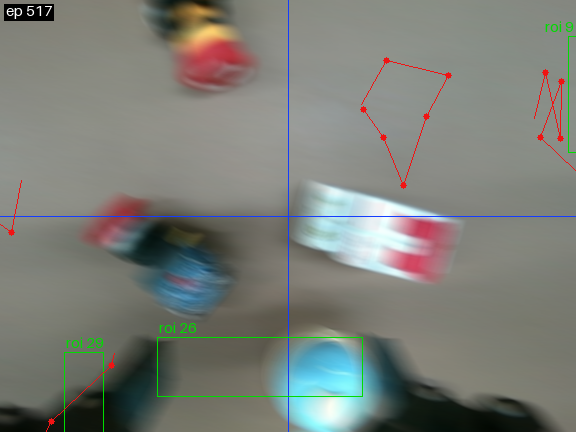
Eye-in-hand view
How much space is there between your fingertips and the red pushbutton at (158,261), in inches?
~3.3 inches

